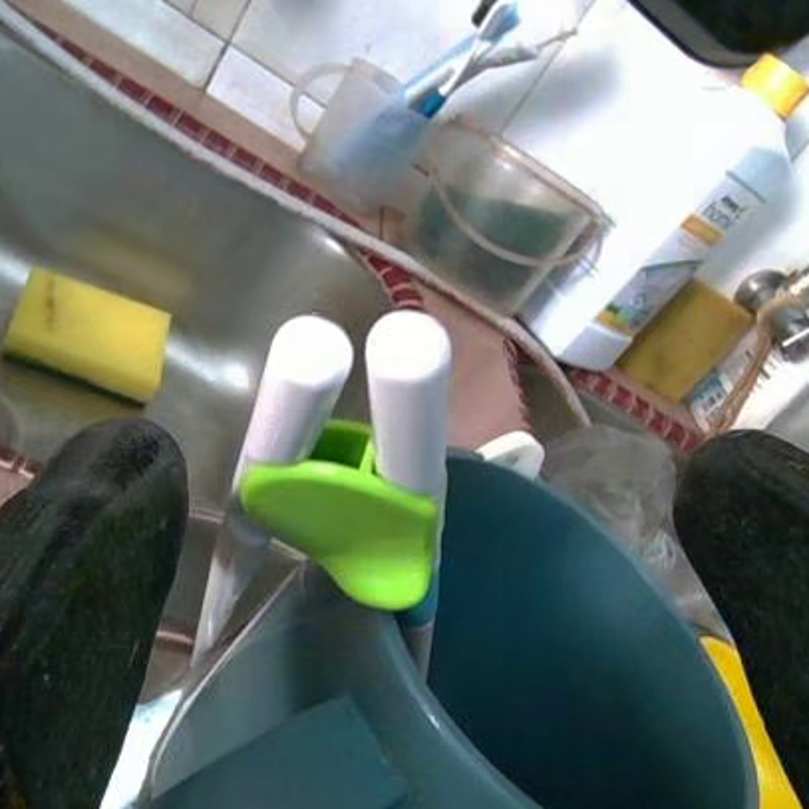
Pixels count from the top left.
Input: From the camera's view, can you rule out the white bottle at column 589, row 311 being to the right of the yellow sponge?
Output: no
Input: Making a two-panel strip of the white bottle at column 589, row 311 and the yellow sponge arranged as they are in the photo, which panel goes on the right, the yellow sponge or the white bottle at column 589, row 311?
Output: the white bottle
